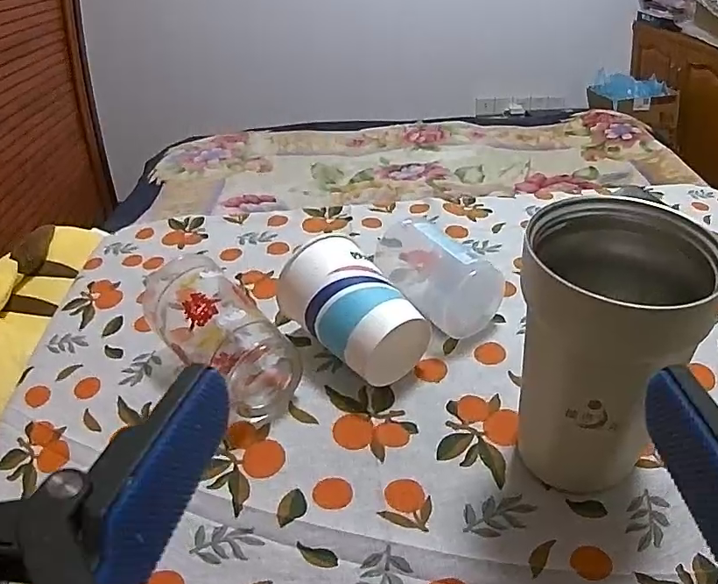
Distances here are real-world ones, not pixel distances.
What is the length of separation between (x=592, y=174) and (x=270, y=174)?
77.2 centimetres

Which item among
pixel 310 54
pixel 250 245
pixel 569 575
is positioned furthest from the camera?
pixel 310 54

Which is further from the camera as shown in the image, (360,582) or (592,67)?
(592,67)

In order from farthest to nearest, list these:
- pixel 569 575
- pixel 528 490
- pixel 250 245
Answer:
1. pixel 250 245
2. pixel 528 490
3. pixel 569 575

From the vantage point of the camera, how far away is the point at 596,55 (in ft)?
6.854

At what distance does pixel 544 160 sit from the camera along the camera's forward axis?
4.147 ft

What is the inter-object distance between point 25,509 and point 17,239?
1.022 metres

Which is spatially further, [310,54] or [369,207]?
[310,54]

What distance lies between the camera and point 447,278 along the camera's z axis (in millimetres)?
339

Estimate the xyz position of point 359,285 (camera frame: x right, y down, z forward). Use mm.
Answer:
(0, -4, 320)

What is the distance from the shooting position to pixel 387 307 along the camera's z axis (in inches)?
12.14

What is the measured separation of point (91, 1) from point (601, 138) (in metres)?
2.055

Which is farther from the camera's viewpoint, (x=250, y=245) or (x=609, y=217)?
(x=250, y=245)

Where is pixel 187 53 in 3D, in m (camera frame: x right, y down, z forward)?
(-0.745, -0.958, 2.008)

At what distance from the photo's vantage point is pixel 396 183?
1176 millimetres

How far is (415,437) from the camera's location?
0.295 meters

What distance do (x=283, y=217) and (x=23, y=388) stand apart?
0.292 metres

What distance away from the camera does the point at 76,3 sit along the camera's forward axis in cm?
104.2

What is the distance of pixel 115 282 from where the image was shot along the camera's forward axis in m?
0.437

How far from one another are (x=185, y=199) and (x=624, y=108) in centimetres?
159.2

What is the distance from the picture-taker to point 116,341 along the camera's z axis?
37.4cm

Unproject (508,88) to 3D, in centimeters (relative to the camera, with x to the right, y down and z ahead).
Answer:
(64.6, -89.1, 217.7)

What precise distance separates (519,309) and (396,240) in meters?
0.103
